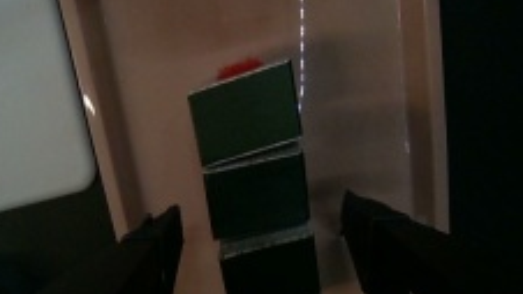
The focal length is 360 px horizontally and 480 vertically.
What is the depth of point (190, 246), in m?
0.187
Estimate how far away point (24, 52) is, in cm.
16.5
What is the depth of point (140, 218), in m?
0.181
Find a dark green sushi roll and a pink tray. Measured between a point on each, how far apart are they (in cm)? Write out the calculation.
Dark green sushi roll: pixel (255, 216), depth ~ 13.9 cm
Pink tray: pixel (364, 19), depth ~ 16.8 cm
Difference across the image ~ 8.4 cm
Depth difference = 16.8 - 13.9 = 2.9 cm
Total distance = sqrt(difference across the image**2 + depth difference**2) = sqrt(8.4**2 + 2.9**2) = 8.9 cm
